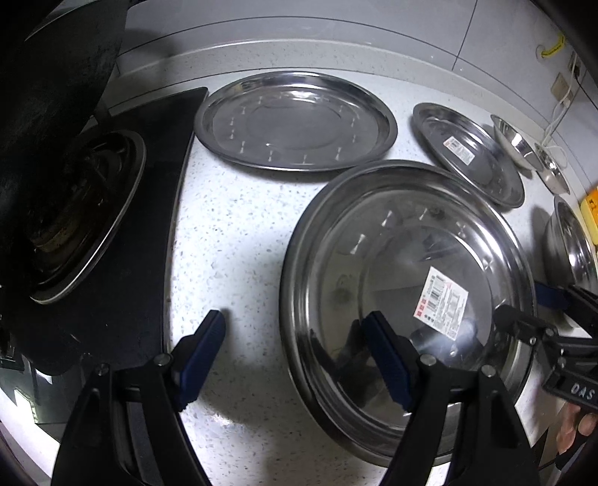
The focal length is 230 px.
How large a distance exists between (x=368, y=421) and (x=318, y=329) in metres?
0.059

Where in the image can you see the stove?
(86, 209)

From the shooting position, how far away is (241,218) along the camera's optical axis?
5.66 inches

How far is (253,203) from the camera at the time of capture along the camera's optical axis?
0.149 metres

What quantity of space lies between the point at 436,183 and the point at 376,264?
9.0 centimetres

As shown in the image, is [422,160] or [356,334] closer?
[356,334]

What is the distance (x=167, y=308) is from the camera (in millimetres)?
116

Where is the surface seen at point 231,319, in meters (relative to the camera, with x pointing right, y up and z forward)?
(-0.036, -0.037, 0.118)

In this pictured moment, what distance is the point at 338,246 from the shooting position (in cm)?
13.6

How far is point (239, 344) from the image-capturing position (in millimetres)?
113

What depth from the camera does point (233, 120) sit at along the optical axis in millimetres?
188

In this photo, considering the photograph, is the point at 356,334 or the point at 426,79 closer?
the point at 356,334

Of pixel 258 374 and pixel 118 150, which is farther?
pixel 118 150

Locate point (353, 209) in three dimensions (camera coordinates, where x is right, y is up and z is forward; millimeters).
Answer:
(36, 27, 144)

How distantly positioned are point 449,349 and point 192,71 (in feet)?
1.396

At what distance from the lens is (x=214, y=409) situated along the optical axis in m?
0.096

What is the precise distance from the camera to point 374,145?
18.2cm

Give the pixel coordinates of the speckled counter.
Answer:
(239,232)

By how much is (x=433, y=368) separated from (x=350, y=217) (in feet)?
0.334
